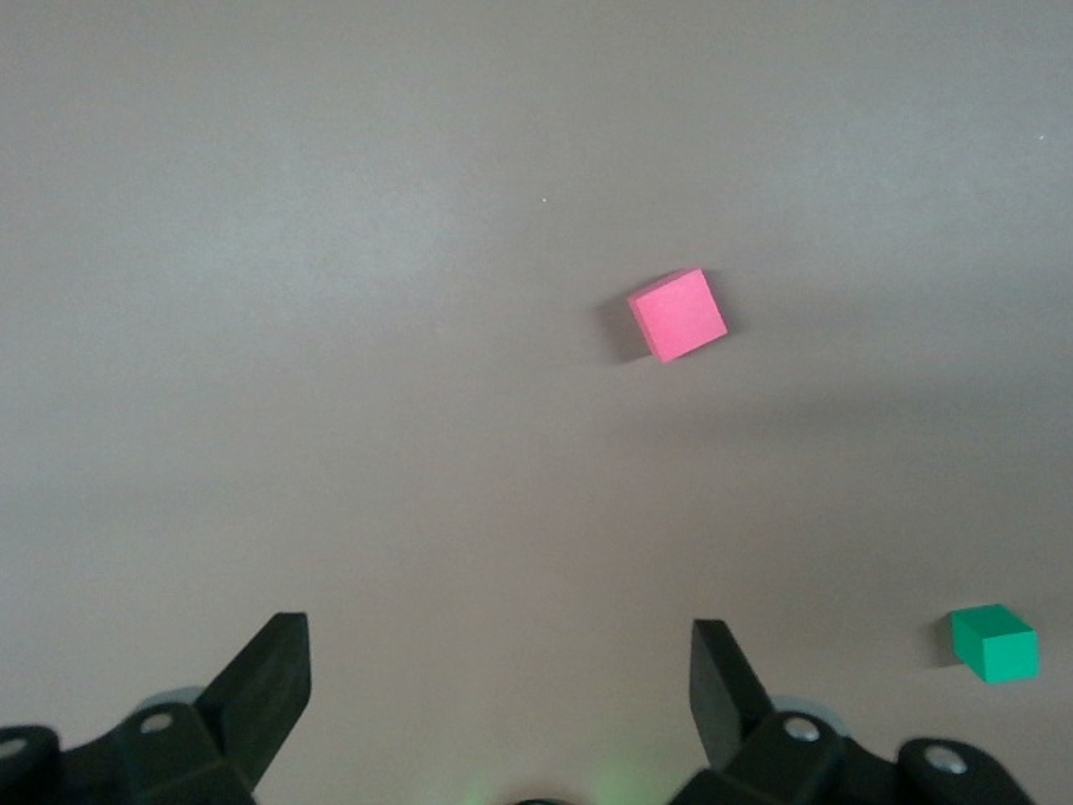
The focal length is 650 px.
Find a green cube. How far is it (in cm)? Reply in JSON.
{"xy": [996, 644], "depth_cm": 60.5}
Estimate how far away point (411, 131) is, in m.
0.567
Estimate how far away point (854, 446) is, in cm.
62.0
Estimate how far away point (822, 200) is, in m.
0.573
